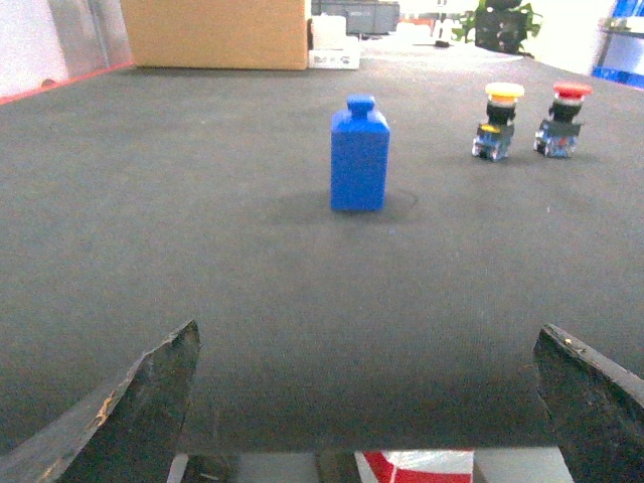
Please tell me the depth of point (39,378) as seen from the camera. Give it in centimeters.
21

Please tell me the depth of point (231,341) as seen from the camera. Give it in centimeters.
23

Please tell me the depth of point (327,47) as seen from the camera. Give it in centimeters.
111

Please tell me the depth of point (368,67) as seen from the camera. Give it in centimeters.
117

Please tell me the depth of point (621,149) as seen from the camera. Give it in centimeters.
51

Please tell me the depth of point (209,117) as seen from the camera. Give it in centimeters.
64

